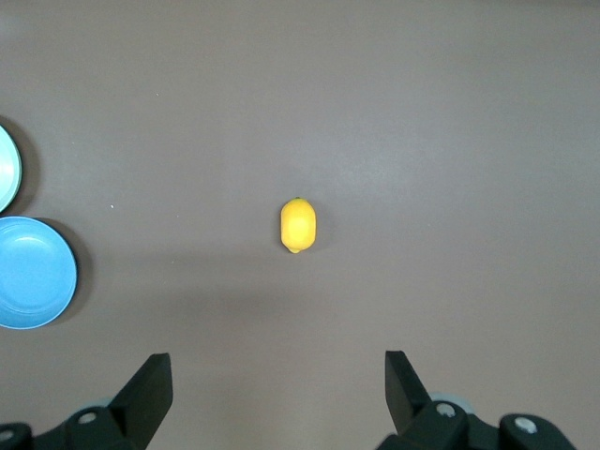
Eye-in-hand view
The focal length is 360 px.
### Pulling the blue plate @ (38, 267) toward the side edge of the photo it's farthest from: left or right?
right

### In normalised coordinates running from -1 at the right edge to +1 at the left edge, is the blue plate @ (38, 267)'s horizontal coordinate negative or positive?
positive

